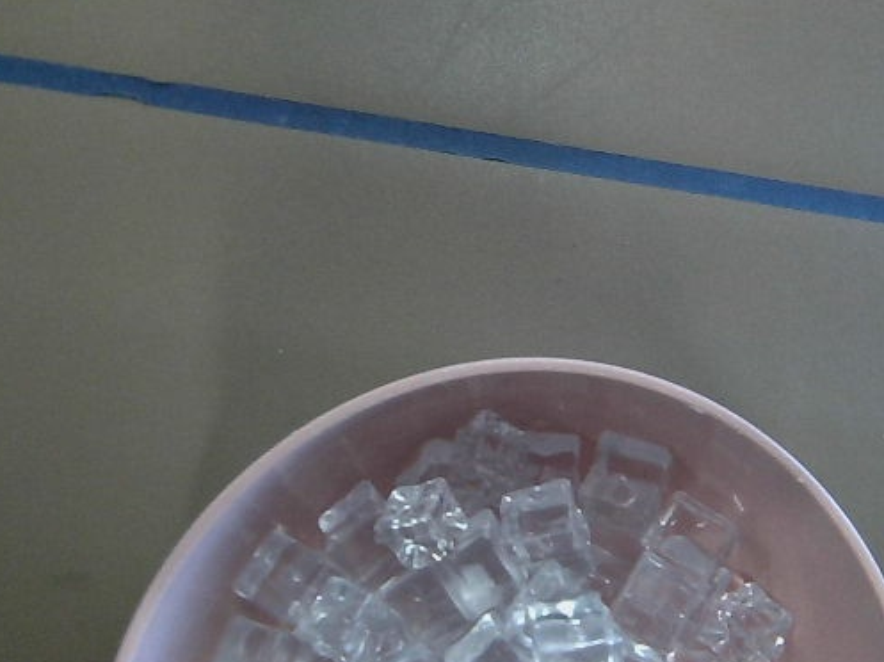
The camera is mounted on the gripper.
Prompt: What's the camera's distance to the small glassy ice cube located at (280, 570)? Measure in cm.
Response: 23.8

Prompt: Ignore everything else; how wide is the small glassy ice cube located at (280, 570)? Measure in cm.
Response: 1.8

